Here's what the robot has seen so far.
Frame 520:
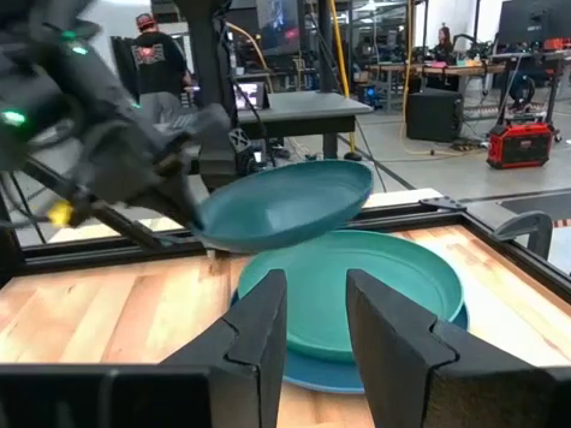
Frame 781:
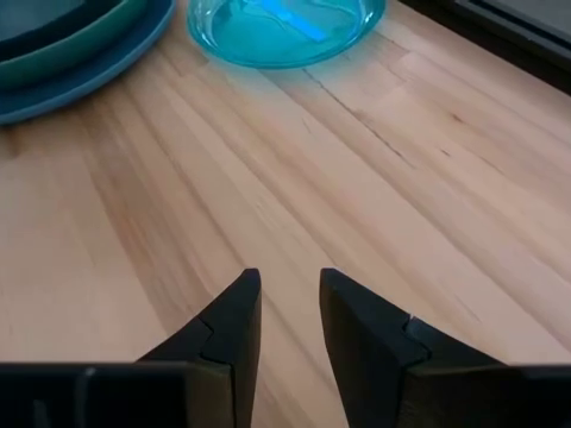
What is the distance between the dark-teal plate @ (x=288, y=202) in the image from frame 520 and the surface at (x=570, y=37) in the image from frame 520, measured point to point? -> About 4.21 metres
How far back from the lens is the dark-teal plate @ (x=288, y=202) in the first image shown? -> About 0.44 metres
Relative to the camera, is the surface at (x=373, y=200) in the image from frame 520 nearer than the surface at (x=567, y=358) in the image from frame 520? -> No
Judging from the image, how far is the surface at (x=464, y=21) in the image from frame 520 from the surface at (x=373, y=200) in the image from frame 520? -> About 4.98 metres
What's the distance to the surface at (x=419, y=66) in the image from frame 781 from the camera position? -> About 0.28 metres
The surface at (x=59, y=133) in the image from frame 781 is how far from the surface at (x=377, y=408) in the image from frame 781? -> About 0.28 metres
